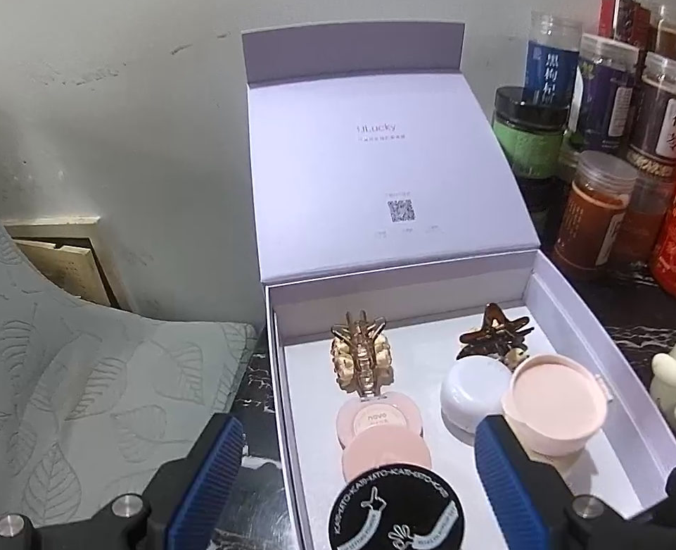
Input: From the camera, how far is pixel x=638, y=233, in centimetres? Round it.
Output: 37
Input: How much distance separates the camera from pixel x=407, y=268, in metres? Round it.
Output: 0.32
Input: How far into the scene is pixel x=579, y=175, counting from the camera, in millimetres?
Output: 346
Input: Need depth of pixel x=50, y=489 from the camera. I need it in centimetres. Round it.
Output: 48
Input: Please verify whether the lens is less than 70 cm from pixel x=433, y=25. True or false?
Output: true
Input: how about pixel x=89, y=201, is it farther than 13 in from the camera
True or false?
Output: true
